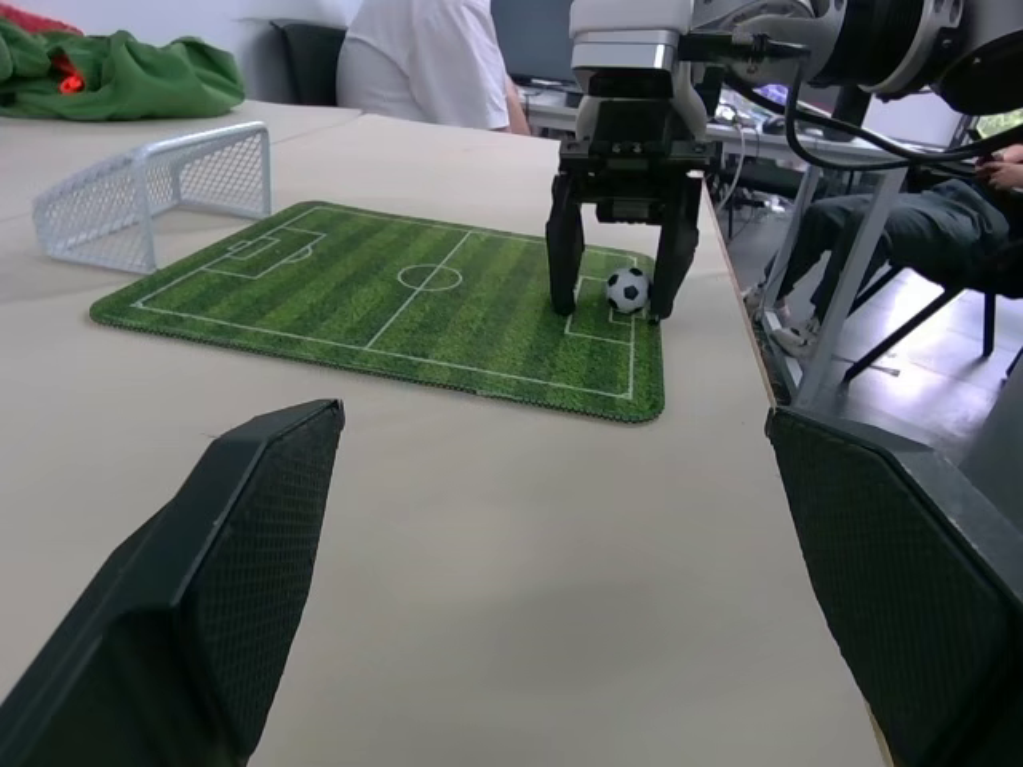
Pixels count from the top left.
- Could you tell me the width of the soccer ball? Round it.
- roughly 2 cm
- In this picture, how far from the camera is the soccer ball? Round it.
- roughly 30 cm
